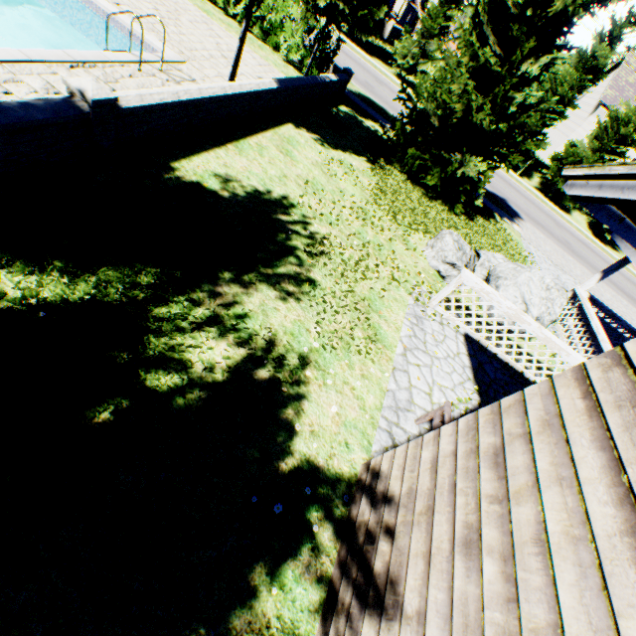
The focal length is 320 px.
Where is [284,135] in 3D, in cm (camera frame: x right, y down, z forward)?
(-94, -517, 902)

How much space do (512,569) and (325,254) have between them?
554 cm

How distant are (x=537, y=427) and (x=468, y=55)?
1135 centimetres

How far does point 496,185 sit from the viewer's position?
20.3 metres

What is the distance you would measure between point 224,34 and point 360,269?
11401 millimetres

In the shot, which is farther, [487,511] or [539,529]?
[487,511]

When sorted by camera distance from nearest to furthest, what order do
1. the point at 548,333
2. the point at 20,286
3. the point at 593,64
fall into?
the point at 20,286 < the point at 548,333 < the point at 593,64

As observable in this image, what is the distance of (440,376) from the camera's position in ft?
19.8

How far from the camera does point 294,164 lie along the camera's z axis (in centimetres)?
827

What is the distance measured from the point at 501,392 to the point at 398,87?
84.0 feet

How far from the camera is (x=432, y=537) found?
244 cm

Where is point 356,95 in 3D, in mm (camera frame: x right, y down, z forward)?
(1886, -10946, 15672)

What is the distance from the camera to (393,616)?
231cm

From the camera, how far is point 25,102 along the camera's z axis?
3.82m

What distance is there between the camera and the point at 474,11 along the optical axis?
894cm

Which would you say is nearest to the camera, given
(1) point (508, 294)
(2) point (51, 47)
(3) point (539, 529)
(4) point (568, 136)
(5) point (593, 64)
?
(3) point (539, 529)

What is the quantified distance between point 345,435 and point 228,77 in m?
10.7

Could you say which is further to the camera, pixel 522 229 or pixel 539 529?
pixel 522 229

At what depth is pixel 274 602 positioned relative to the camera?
290cm

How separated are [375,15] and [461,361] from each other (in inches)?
1199

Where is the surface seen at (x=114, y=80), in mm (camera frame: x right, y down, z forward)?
(-4164, -4856, 6516)

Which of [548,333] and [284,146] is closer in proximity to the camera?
[548,333]

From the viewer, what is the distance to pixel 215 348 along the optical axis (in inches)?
161
